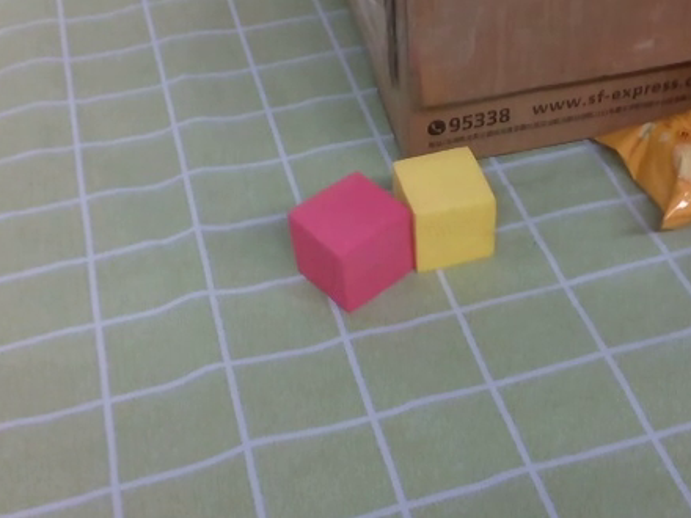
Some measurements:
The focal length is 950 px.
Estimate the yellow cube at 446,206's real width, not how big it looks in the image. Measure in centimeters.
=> About 3.7 centimeters across.
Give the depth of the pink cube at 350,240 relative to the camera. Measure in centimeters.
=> The depth is 38.6 centimeters.
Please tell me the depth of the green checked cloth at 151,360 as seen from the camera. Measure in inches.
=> About 15.5 inches.
